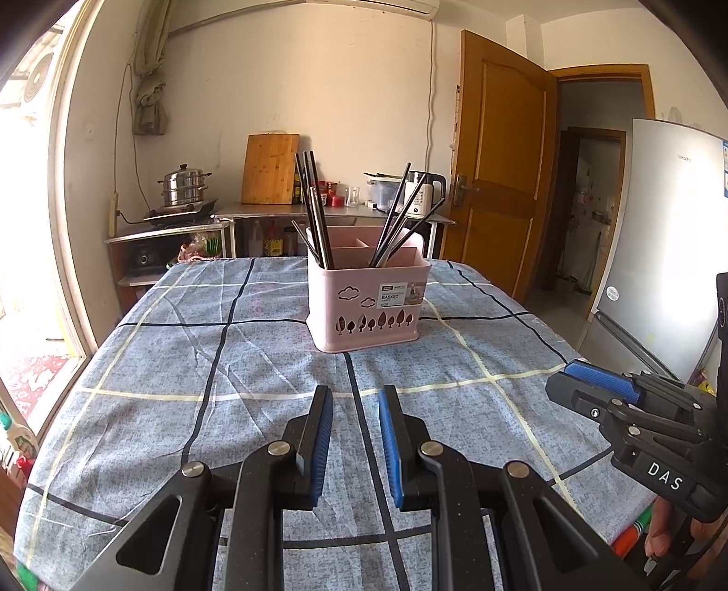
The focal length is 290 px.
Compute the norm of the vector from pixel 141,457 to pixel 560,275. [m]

3.874 m

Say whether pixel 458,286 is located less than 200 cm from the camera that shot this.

yes

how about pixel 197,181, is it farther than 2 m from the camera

no

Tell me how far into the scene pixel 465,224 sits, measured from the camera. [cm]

155.5 cm

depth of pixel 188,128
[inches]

50.9 in

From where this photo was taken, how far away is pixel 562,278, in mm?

2945 mm

